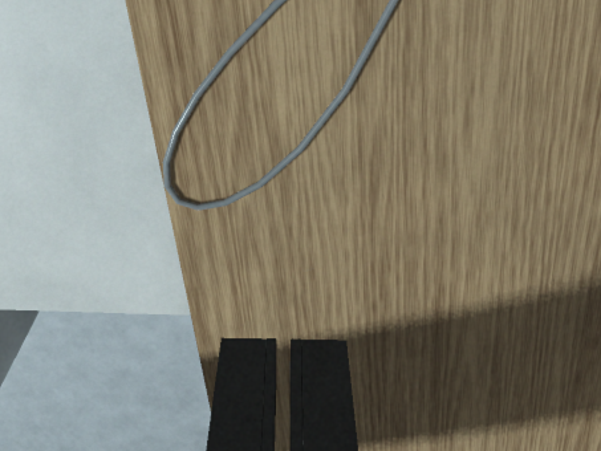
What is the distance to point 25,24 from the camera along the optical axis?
29.3cm

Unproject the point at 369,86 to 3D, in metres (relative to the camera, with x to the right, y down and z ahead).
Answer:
(0.031, -0.063, 0.308)

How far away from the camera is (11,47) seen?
29.8 cm

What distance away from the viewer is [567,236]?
1.150ft

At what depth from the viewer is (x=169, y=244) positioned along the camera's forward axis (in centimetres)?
35.4

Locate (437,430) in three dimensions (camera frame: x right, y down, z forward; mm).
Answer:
(84, 127, 424)

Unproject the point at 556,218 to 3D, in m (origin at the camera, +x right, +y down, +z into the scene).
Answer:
(0.128, -0.004, 0.345)

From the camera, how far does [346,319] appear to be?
14.88 inches

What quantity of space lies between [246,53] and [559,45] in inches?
5.37

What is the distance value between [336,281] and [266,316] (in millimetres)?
45

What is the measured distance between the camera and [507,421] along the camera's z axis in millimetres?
420

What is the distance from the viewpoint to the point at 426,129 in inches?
12.57

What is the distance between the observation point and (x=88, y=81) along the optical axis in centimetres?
30.7

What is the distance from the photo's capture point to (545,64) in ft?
0.996
